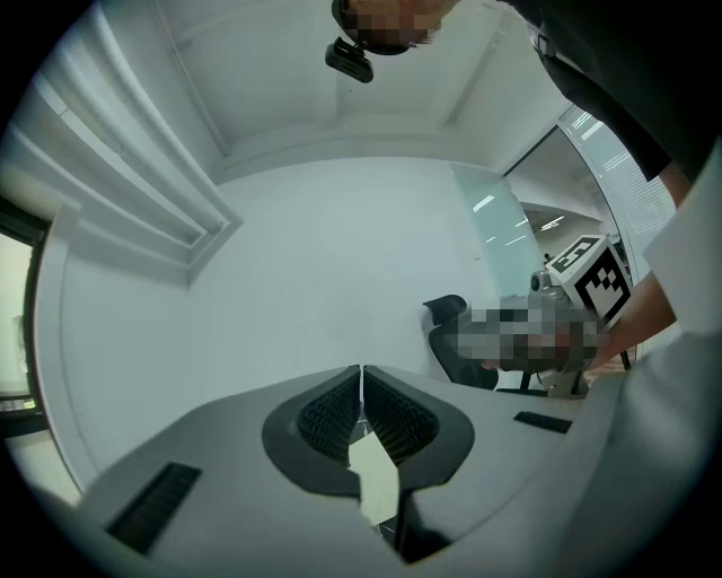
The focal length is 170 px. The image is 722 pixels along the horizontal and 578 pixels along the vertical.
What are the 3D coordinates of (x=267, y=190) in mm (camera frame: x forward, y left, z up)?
(1233, 792, 831)

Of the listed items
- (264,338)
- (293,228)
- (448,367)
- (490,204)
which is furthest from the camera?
(490,204)

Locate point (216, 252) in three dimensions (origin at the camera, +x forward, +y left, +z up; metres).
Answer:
(1.095, 1.145, 0.278)

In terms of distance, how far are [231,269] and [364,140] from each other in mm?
1912

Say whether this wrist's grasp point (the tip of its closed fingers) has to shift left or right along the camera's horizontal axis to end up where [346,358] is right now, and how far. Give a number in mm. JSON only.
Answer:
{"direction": "left", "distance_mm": 99}

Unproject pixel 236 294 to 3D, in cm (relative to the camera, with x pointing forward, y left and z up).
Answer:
(106.1, 89.0, -4.9)

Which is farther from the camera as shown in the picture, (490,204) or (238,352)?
(490,204)

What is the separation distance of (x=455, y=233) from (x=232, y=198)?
1987 mm

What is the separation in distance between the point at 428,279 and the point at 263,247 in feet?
4.125

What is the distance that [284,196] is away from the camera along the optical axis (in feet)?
4.053

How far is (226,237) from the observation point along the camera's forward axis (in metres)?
1.125

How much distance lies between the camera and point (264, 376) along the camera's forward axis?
0.980 meters

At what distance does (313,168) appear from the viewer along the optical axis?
4.319 ft

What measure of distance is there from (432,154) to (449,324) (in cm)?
195.6

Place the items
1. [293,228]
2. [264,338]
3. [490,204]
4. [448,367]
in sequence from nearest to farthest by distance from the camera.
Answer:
[448,367] < [264,338] < [293,228] < [490,204]

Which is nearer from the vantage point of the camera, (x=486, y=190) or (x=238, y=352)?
(x=238, y=352)

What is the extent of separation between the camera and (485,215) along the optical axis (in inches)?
56.91

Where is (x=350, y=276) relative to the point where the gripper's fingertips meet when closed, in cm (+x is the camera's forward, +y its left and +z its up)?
(106.5, 8.0, 13.2)

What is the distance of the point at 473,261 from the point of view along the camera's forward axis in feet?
4.335

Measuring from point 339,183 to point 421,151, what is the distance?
119.7 cm

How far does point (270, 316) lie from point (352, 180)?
1282 millimetres

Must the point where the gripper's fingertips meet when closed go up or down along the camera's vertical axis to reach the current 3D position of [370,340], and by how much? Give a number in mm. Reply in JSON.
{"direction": "down", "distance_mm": 304}

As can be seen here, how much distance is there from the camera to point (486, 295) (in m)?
1.280

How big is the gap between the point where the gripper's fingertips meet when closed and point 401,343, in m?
1.109

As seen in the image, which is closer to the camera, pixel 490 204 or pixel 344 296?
pixel 344 296

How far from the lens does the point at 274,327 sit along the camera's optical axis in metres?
1.053

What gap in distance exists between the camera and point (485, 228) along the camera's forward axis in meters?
1.410
